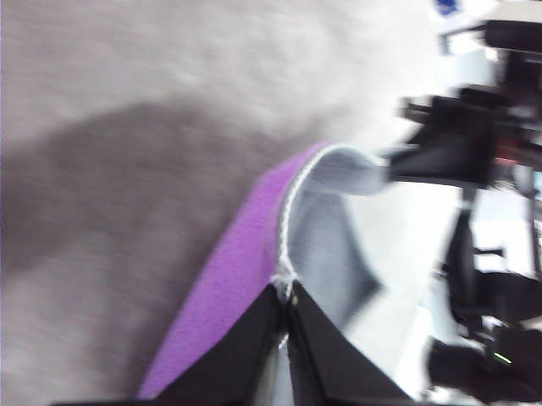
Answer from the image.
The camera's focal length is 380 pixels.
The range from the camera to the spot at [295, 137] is 289 mm.
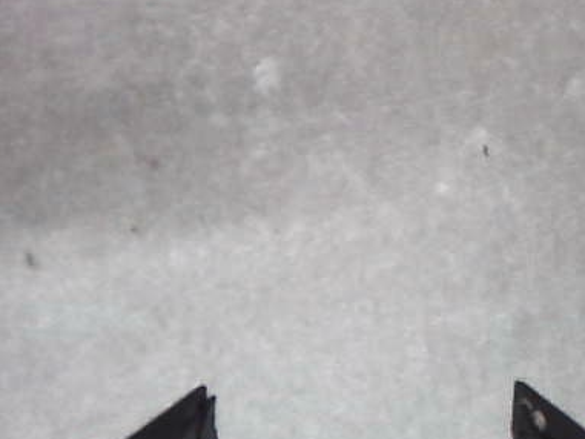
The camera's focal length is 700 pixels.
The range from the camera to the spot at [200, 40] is 216 mm.
